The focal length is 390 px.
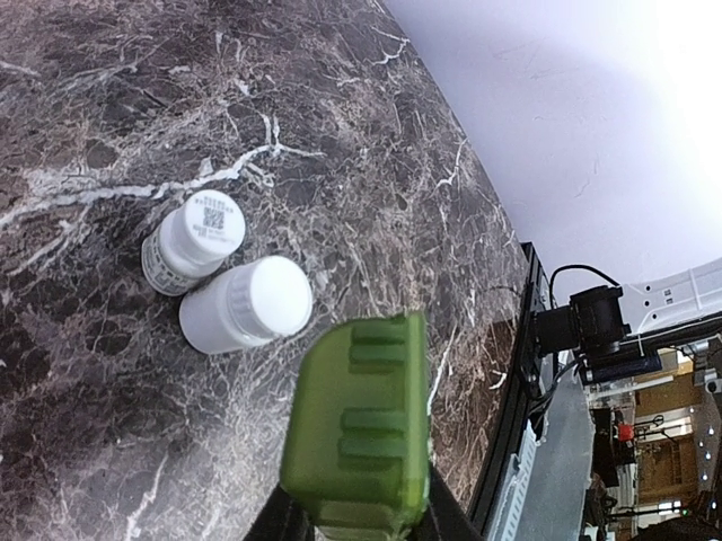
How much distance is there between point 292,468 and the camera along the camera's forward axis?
2.26 inches

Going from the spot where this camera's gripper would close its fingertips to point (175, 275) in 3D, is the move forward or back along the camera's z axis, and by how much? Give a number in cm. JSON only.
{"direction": "forward", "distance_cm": 4.8}

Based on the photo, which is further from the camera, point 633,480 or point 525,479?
point 633,480

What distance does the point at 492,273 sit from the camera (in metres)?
0.462

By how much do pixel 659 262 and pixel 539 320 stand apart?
337 mm

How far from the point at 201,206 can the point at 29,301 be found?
0.262 ft

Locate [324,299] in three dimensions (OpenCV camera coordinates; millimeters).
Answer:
(-16, 16, 234)

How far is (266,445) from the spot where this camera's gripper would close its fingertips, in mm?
100

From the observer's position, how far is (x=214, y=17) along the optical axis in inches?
8.82

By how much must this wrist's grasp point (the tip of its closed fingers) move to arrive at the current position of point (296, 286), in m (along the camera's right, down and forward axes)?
(-0.023, -0.049, 0.049)

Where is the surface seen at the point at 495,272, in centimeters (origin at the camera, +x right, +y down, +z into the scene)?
(18.4, 0.0, 47.1)

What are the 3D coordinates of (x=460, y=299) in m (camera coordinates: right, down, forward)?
(0.109, 0.027, 0.375)

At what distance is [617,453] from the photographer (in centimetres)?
272.1

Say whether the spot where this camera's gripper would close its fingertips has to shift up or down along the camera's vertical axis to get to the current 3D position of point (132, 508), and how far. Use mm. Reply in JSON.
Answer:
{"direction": "down", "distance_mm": 41}

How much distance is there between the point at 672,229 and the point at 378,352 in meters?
0.739

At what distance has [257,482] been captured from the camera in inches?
6.48

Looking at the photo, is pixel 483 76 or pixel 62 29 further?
pixel 483 76

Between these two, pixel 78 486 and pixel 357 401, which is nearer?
pixel 357 401

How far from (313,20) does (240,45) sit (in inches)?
4.82

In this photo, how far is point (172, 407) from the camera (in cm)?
14.7

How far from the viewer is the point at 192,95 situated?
0.197 meters

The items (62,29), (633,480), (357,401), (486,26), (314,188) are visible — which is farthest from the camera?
(633,480)

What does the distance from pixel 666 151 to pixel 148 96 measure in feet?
2.296

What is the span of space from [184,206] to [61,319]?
6.9cm

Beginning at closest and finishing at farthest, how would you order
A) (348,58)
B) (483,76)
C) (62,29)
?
1. (62,29)
2. (348,58)
3. (483,76)

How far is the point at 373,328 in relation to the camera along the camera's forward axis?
78mm

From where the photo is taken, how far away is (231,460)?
15.9cm
